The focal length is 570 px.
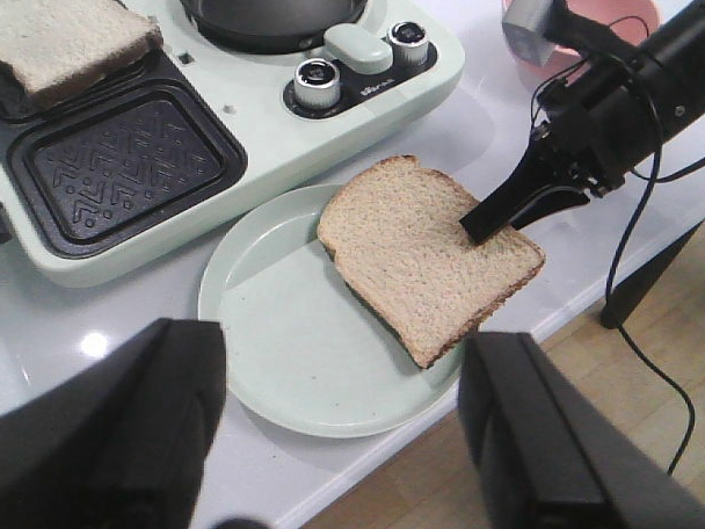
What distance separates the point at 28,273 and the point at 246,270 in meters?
0.151

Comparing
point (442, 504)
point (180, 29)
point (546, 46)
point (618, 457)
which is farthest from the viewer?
point (442, 504)

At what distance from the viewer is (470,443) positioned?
0.107 meters

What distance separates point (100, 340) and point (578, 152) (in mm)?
319

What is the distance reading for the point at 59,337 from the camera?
1.237 ft

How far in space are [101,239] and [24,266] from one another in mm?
93

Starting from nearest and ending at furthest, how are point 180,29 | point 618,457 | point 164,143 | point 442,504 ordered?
1. point 618,457
2. point 164,143
3. point 180,29
4. point 442,504

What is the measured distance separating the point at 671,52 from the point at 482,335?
0.279 metres

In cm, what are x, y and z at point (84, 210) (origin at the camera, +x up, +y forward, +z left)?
(3.4, 36.1, 17.0)

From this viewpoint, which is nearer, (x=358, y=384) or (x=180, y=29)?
(x=358, y=384)

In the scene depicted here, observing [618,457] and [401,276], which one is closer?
[618,457]

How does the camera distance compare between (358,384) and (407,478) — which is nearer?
(358,384)

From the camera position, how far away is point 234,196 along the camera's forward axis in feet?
1.230

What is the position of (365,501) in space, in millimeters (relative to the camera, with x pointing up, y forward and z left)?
(-429, 1063, -24)

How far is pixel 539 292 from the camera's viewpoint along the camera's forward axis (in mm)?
407

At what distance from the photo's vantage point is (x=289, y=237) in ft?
1.358

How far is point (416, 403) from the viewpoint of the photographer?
0.354 meters

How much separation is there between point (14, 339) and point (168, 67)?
219 millimetres

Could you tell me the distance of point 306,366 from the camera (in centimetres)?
36.5

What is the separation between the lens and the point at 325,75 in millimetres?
399

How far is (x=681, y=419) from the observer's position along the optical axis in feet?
3.953

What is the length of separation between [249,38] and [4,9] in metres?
0.195

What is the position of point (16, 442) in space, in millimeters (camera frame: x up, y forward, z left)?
(-22, 72, 42)
